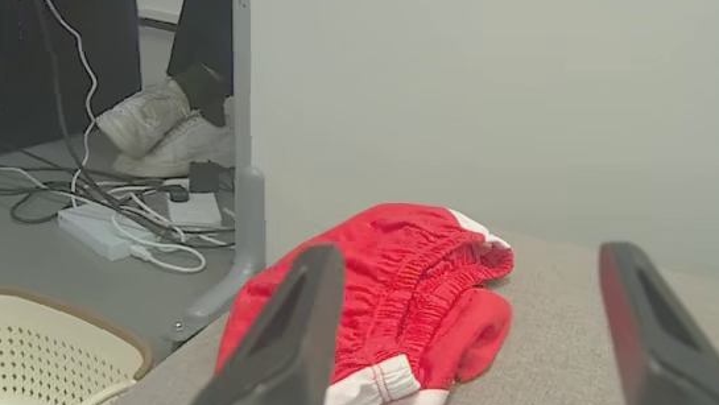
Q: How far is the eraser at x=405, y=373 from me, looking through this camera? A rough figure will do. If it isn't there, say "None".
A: None
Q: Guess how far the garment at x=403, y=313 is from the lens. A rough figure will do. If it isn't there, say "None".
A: about 0.37 meters
